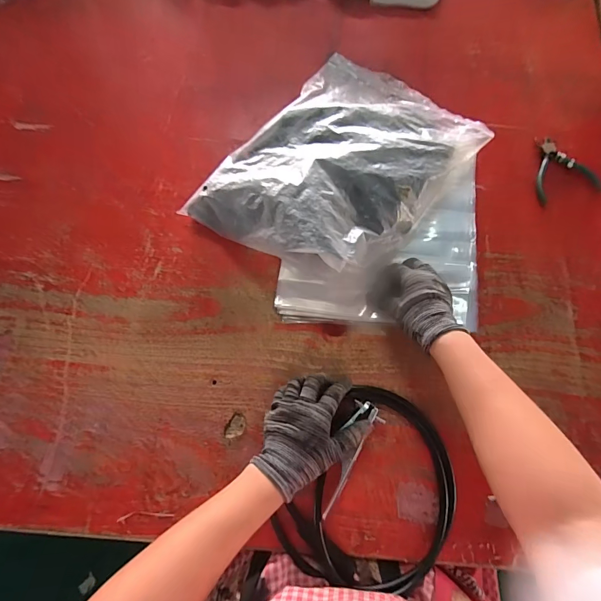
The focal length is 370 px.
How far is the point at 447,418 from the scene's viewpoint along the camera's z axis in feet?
1.478

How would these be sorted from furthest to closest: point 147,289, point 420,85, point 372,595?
point 420,85 → point 147,289 → point 372,595

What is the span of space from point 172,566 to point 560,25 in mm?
943

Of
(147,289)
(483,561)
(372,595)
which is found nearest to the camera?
(372,595)

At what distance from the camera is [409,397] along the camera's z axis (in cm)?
46.4

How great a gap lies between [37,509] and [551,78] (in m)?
0.941

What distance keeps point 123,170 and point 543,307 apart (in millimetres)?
630

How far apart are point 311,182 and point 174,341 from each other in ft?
0.884

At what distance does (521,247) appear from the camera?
0.513 m

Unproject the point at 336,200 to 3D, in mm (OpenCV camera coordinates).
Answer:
(46, -127, 471)

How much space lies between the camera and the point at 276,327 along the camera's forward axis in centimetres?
49.4

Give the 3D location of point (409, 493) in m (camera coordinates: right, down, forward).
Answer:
(0.130, 0.229, 0.428)

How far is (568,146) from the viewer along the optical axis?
1.832ft

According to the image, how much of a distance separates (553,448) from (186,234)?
493 millimetres

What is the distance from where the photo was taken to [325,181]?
18.63 inches

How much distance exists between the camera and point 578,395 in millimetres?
451

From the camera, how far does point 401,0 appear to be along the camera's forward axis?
0.637 meters

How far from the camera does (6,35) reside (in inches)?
25.07

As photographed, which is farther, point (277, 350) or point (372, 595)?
point (277, 350)

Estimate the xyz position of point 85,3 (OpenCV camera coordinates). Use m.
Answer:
(-0.369, -0.513, 0.667)

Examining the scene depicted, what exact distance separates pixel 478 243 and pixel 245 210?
32.8 centimetres

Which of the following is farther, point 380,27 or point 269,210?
point 380,27

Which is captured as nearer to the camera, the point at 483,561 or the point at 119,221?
the point at 483,561
